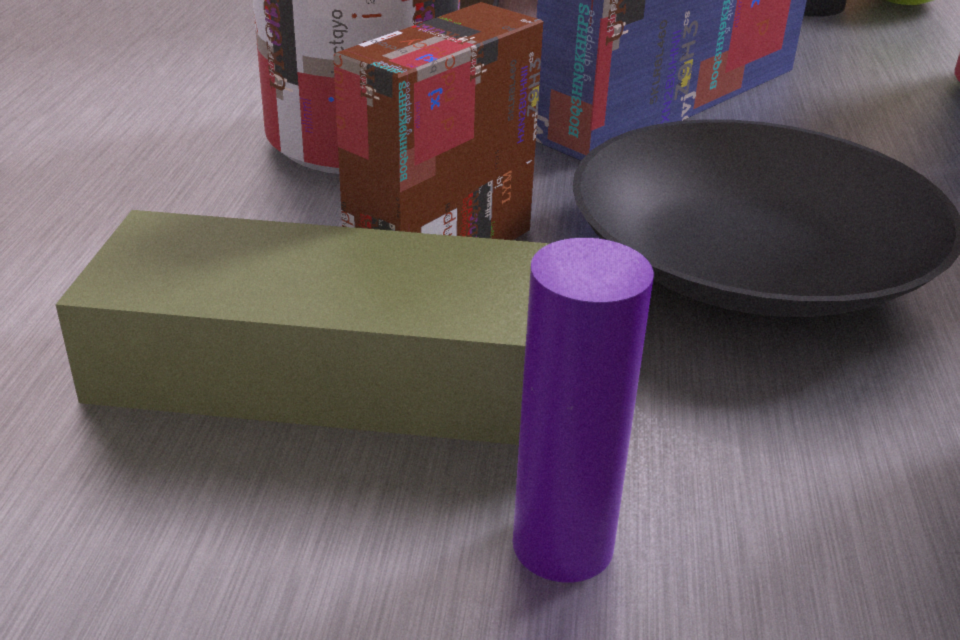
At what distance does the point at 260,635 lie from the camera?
0.826ft

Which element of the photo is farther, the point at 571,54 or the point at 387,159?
the point at 571,54

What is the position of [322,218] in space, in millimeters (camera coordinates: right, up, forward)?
(-63, 40, 421)

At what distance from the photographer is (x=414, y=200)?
0.352m

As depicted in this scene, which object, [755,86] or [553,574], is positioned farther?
[755,86]

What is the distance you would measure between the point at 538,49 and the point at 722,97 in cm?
18.5

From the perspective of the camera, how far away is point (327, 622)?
0.256m

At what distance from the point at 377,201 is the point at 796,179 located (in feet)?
0.606

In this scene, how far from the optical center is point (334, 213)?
42.5 cm

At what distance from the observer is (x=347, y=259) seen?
1.070ft

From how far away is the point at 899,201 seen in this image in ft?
1.337

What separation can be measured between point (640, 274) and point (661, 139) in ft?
0.727

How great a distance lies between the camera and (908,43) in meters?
0.613

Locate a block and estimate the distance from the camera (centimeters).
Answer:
[304,325], 29.6 centimeters

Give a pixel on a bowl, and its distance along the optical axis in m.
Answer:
(768, 215), 0.425 m

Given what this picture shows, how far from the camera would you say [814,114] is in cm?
52.3

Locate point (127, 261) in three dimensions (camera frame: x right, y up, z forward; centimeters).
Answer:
(-10.7, 1.8, 32.1)

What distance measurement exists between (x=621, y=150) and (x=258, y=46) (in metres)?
0.158
